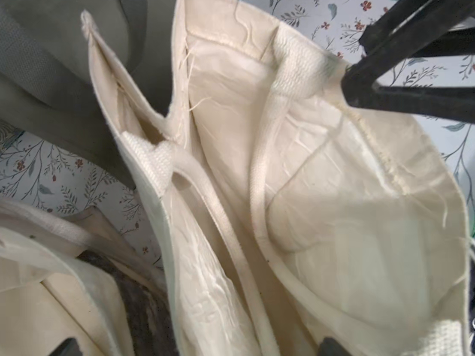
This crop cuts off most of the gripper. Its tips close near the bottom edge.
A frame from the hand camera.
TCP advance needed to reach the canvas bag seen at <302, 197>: 0.151 meters
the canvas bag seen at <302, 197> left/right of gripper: Right
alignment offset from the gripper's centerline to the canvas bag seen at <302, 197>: Right by 0.087 meters, down by 0.027 meters
